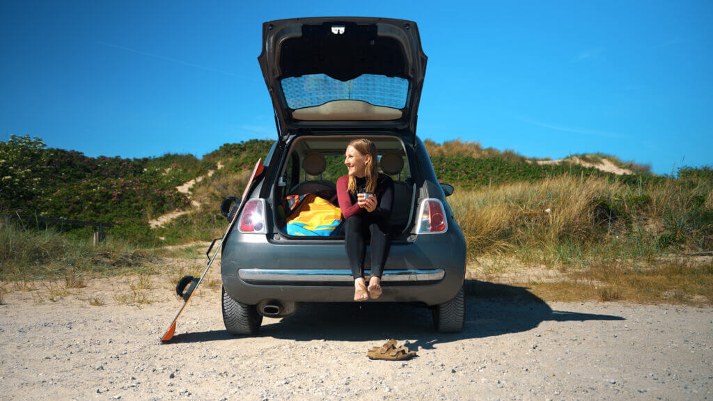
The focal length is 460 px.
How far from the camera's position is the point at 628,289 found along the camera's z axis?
5.69 m

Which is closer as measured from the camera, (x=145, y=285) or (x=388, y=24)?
(x=388, y=24)

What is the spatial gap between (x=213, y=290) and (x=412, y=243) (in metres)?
3.84

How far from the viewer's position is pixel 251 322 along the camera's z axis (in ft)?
12.2

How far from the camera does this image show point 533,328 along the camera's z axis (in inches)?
156

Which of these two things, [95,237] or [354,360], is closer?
[354,360]

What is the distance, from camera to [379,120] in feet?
13.9

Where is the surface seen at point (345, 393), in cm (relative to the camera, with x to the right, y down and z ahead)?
(-6, 103, 247)

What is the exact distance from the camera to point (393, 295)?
3309 mm

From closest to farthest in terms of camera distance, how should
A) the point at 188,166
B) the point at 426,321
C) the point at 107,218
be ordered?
the point at 426,321 → the point at 107,218 → the point at 188,166

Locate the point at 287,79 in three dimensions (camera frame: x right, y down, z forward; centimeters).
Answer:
(-61, -106, 409)

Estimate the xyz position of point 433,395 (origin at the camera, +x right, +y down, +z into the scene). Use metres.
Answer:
(0.40, 1.02, 2.42)

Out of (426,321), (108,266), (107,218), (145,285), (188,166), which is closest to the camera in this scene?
(426,321)

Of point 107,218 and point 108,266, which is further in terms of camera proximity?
point 107,218

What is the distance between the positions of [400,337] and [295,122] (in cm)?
212

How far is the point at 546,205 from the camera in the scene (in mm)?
9672

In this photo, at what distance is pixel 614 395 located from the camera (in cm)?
239

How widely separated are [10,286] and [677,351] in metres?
7.49

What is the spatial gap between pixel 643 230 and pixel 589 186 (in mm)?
1749

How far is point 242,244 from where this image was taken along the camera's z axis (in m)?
3.38

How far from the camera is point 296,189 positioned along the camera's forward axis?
4363 millimetres

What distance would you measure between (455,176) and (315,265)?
69.5ft

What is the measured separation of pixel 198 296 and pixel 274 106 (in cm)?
290
